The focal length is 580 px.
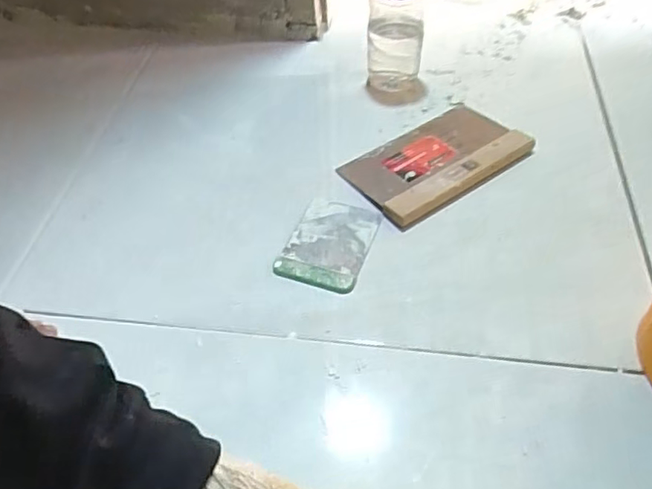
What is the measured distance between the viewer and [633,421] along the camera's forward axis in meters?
0.449

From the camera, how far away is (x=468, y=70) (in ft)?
2.498

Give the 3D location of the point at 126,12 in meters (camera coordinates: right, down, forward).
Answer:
(-0.296, -0.344, 0.865)

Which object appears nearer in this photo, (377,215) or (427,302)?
(427,302)

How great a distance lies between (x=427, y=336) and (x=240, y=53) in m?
0.504

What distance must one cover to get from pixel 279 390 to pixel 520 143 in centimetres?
37.9

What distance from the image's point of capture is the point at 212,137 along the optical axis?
74.6cm

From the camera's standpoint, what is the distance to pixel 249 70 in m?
0.805

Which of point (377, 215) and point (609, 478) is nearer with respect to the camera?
point (609, 478)

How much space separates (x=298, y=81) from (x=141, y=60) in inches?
9.14

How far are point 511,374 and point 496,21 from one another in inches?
21.27

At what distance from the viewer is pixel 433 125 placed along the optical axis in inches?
27.18

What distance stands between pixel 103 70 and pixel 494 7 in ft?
1.851

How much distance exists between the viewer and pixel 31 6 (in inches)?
35.08

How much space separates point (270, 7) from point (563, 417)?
623mm

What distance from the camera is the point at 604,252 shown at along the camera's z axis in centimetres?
55.1

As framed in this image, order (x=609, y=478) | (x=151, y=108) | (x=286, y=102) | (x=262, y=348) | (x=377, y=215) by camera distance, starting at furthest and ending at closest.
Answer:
1. (x=151, y=108)
2. (x=286, y=102)
3. (x=377, y=215)
4. (x=262, y=348)
5. (x=609, y=478)

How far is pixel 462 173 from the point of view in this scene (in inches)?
24.51

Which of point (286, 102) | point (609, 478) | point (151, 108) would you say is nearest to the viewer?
point (609, 478)

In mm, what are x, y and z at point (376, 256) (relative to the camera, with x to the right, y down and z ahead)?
(49, 12, 570)

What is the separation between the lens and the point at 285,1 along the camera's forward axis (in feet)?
2.557

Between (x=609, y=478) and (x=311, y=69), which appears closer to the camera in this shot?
(x=609, y=478)

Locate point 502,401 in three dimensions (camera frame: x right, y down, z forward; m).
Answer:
(0.141, 0.126, 0.467)
